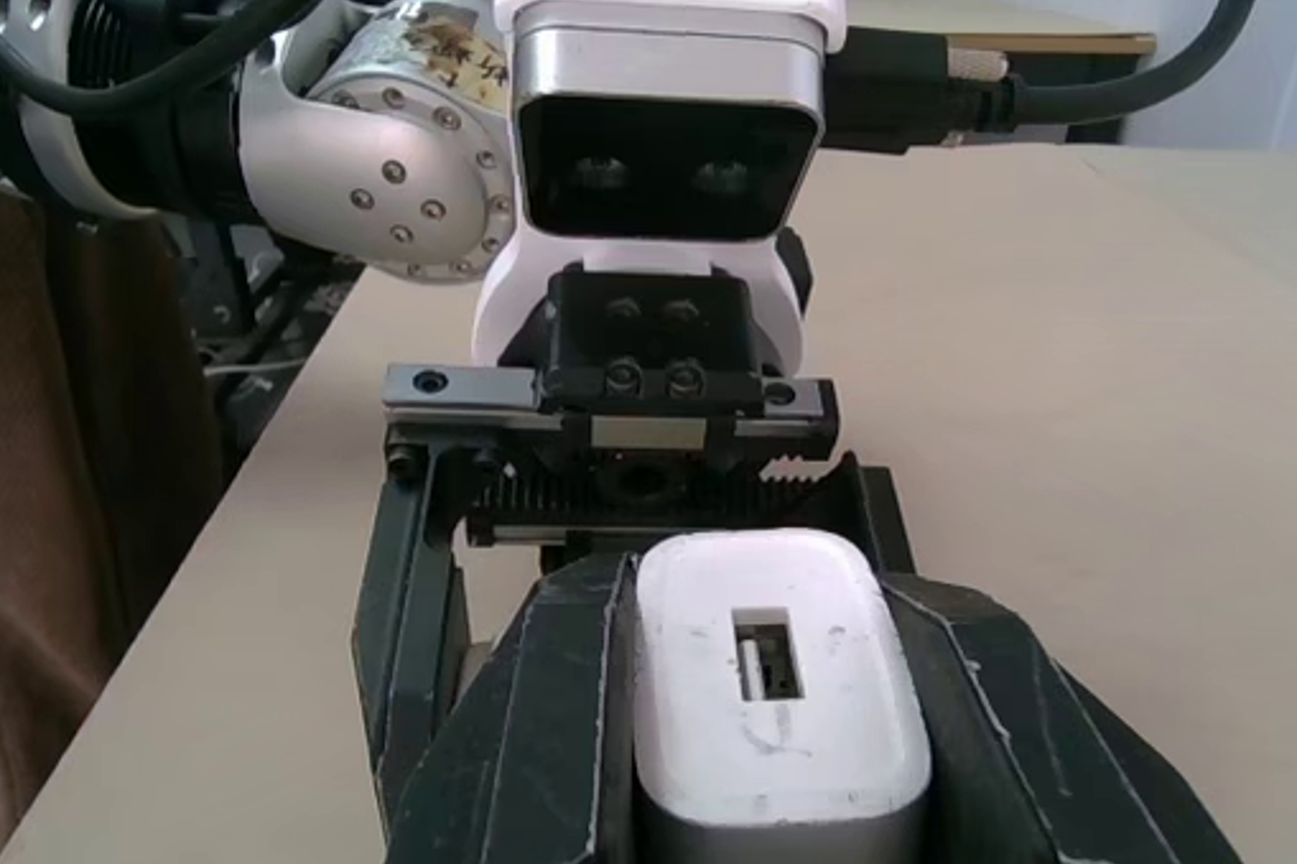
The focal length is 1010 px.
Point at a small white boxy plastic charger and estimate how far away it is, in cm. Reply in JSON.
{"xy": [778, 720], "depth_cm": 7.6}
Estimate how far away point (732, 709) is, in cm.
7.6
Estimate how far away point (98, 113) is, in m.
0.202
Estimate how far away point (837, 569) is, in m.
0.091
